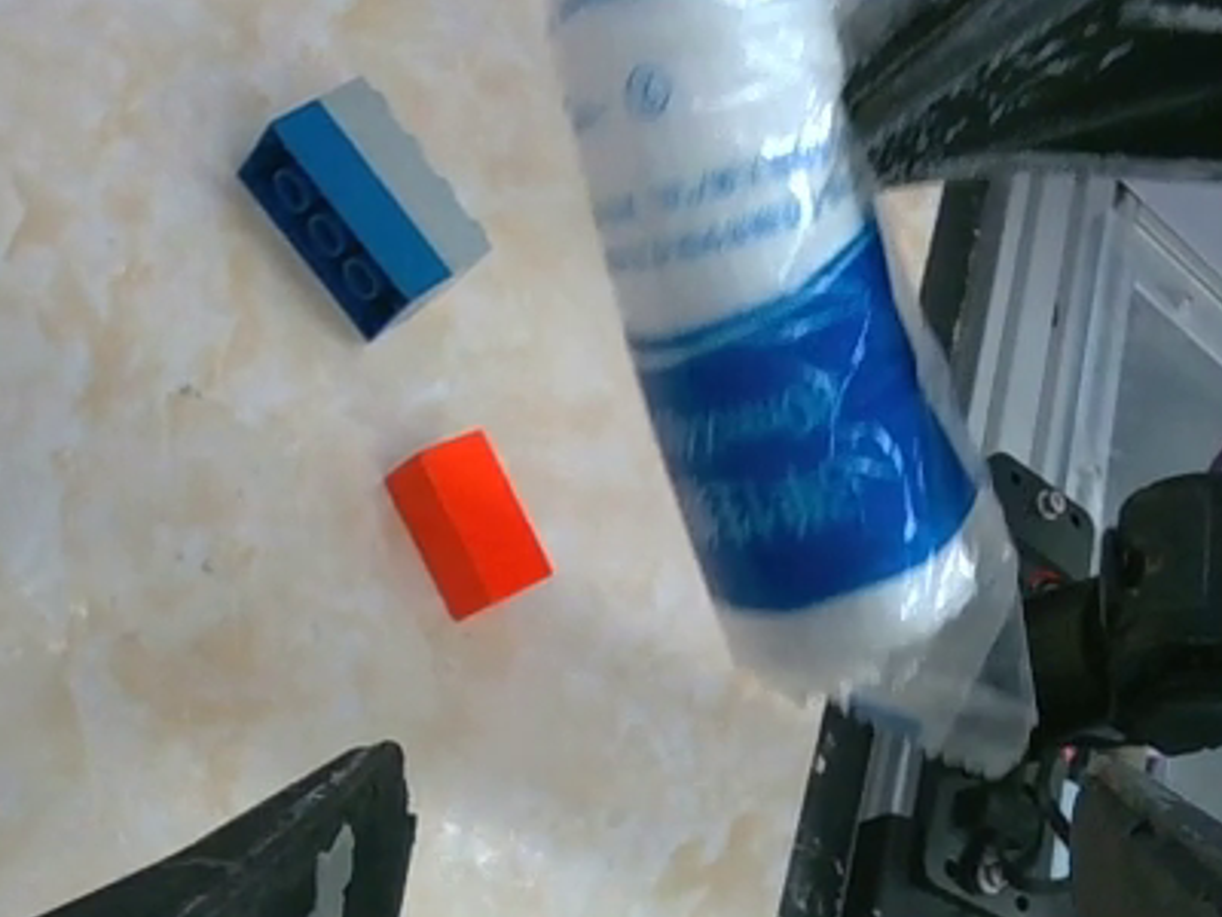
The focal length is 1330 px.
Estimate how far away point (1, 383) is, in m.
0.348
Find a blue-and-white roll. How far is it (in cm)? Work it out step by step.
Position in the image: (771, 346)
Edges: (624, 331), (891, 257)
Apparent size = √((891 - 624)² + (331 - 257)²) = 277 px
Real size ≈ 3.0 cm
Depth = focal length · real size / apparent size = 1330 · 3.0 / 277 = 14.4 cm
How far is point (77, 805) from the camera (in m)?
0.335
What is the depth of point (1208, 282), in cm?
73.2
